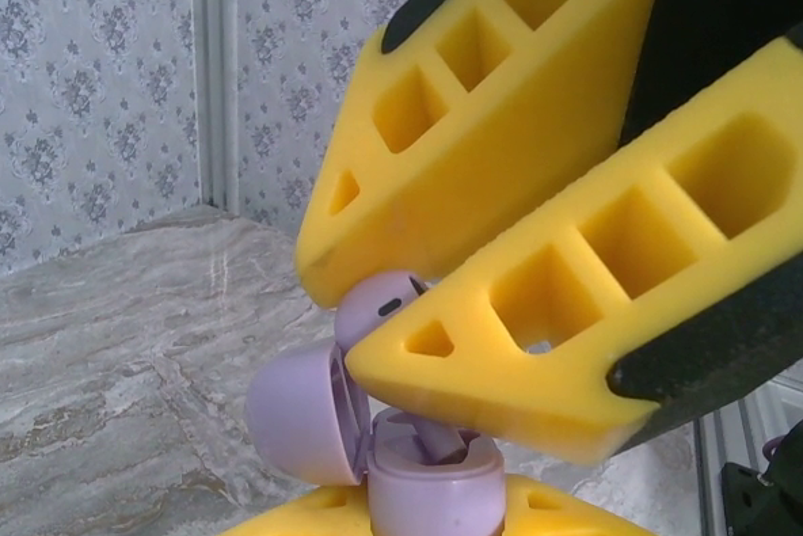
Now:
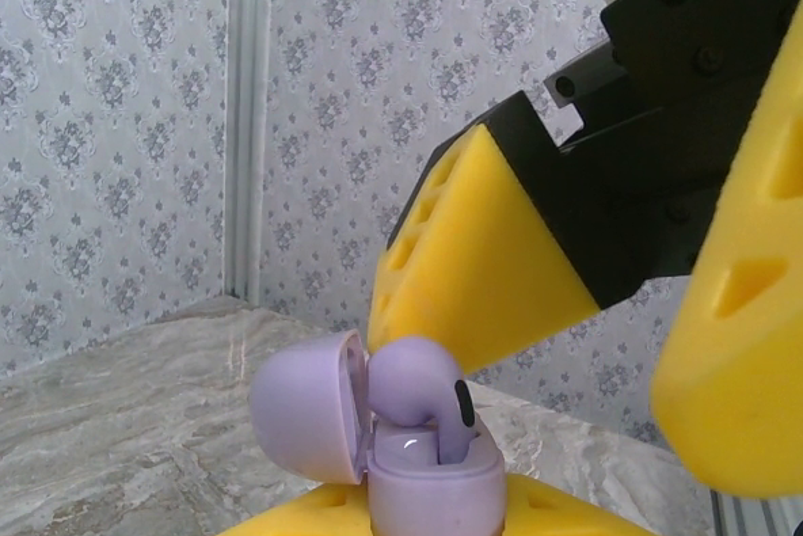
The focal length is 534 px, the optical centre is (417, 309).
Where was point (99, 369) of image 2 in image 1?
[73, 279]
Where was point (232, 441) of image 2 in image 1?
[214, 350]
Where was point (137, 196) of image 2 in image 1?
[99, 92]
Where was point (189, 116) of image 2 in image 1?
[150, 0]
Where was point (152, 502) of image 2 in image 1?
[135, 410]
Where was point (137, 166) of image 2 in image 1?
[96, 57]
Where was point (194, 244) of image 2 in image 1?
[167, 149]
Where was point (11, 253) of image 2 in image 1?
out of view
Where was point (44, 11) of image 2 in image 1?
out of view
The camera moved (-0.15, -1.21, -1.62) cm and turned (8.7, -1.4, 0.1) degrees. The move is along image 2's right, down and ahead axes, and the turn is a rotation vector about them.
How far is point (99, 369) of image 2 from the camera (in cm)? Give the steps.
Same point in image 1: (73, 279)
Lens distortion: small
Without the rotation = (73, 279) rotated by (-8.7, 1.4, -0.1) degrees = (90, 361)
Parallax in x = 90 − 99 = -9 px, too small to triangulate
Depth by eye ≈ 59.5 cm
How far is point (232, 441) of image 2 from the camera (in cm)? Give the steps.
Same point in image 1: (214, 350)
Lens distortion: small
Without the rotation = (214, 350) rotated by (-8.7, 1.4, -0.1) degrees = (224, 433)
Parallax in x = 224 − 232 = -8 px, too small to triangulate
Depth by eye ≈ 52.3 cm
